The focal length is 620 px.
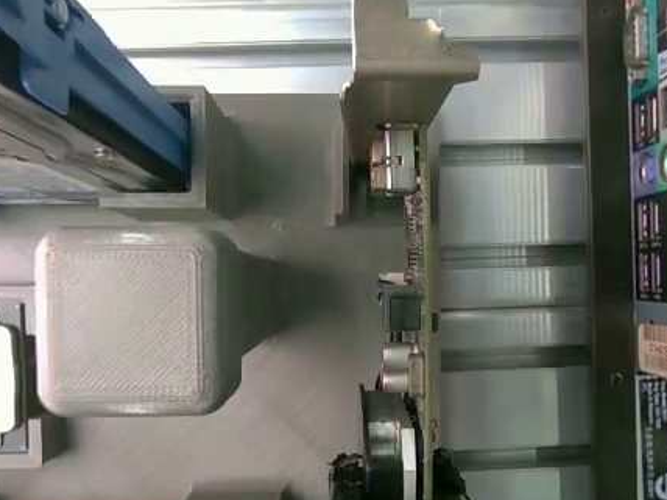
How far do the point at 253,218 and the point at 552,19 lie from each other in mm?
138

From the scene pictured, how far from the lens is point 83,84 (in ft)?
0.403

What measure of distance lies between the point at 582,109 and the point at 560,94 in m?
0.012

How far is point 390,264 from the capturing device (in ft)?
0.760

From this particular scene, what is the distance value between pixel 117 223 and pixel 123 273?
0.149 meters

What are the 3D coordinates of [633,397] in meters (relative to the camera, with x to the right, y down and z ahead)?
(0.110, 0.054, 0.215)

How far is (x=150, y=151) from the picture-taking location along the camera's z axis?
166mm

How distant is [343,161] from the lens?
0.641 feet

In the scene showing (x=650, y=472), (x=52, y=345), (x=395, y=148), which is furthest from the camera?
(x=650, y=472)

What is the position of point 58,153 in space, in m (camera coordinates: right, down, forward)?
(-0.063, -0.022, 0.145)

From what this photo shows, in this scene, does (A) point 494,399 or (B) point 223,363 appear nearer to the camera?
(B) point 223,363

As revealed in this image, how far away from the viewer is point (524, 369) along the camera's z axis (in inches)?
9.20

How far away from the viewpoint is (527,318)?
0.770ft

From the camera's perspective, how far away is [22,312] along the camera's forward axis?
22.0 centimetres

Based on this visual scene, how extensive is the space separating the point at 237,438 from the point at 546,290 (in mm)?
131

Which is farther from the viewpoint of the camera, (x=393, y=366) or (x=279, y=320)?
(x=279, y=320)

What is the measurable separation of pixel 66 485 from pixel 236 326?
0.168 meters

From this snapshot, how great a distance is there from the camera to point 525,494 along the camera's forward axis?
231 mm

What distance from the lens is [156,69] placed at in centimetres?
24.3

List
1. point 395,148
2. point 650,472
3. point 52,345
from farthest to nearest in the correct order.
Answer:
1. point 650,472
2. point 395,148
3. point 52,345

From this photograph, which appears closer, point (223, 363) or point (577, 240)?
point (223, 363)

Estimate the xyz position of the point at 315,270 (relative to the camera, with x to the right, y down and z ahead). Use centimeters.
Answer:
(-0.6, 0.8, 23.1)

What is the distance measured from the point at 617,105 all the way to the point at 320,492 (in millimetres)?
180
